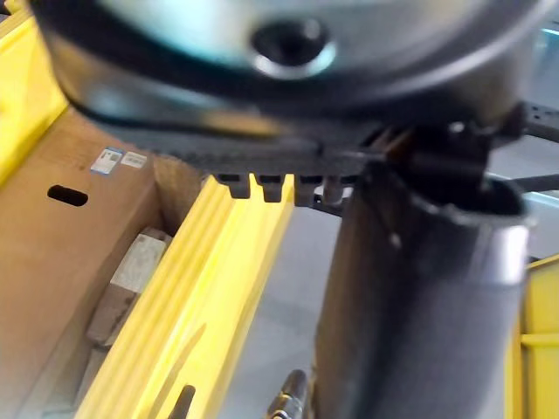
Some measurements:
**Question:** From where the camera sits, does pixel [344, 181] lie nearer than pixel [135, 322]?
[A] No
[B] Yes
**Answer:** B

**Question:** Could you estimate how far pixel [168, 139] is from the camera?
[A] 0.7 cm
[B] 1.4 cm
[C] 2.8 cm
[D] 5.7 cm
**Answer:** D

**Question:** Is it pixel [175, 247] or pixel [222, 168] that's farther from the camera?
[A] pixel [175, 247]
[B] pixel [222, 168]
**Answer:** A

